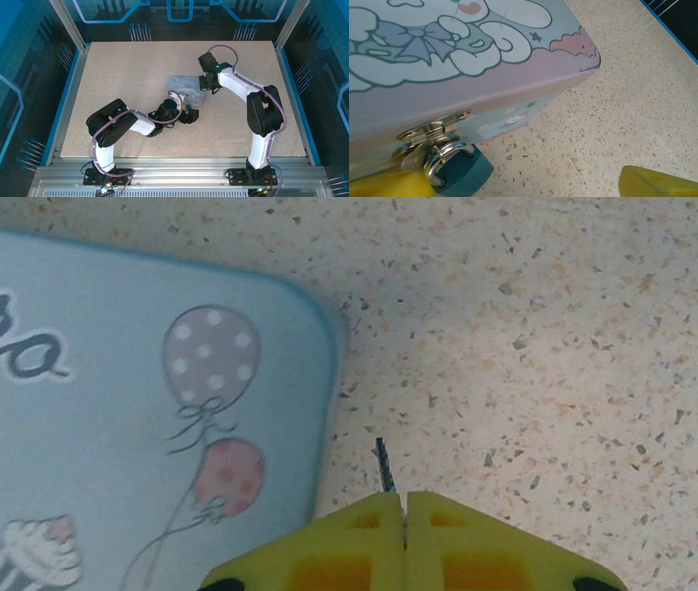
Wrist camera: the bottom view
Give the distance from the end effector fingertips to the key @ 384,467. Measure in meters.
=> 0.067 meters
